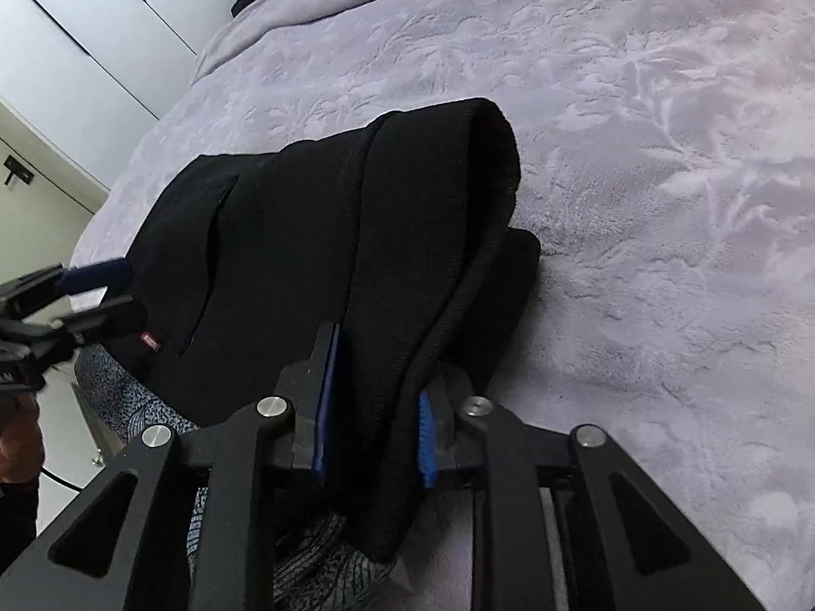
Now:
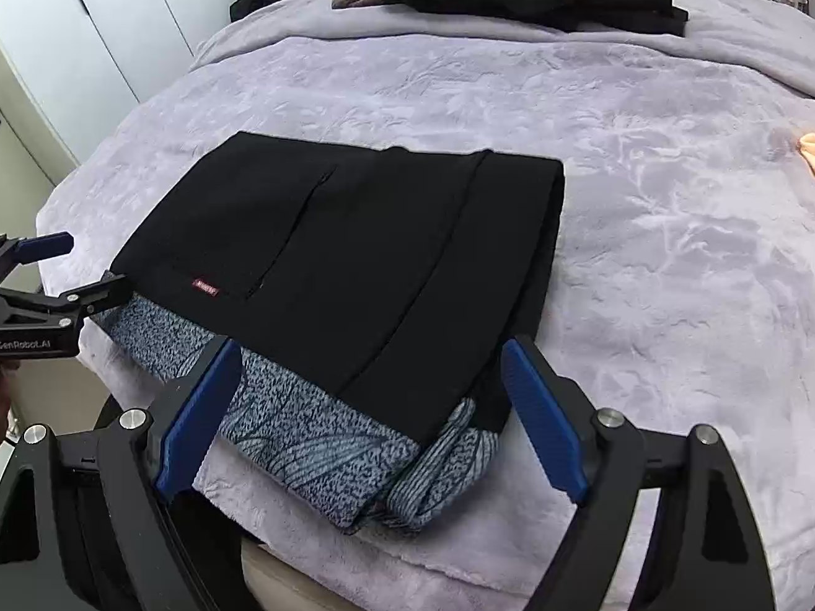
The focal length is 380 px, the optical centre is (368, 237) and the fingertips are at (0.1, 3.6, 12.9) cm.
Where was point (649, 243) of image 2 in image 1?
[687, 219]
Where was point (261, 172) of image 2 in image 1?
[186, 201]
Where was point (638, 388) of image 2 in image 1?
[665, 448]
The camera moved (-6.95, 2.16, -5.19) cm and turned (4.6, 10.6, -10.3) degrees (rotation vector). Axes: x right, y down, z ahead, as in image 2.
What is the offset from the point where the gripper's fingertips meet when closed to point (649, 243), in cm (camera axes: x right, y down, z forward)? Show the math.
Same point in image 1: (687, 219)
Lens distortion: too large to triangulate
Estimated depth ≈ 19.8 cm
Right of the camera ≈ 18.3 cm
Down from the camera ≈ 0.4 cm
Offset = (right, down, depth) − fingertips = (18.3, 0.4, 19.8) − (0.1, 3.6, 12.9) = (18.2, -3.2, 6.9) cm
Between the fingers? no
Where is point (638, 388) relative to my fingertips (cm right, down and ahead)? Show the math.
Same point in image 1: (665, 448)
Lens distortion: too large to triangulate
Estimated depth ≈ 15.2 cm
Right of the camera ≈ 14.3 cm
Down from the camera ≈ 8.0 cm
Offset = (right, down, depth) − fingertips = (14.3, 8.0, 15.2) − (0.1, 3.6, 12.9) = (14.2, 4.4, 2.3) cm
Between the fingers? no
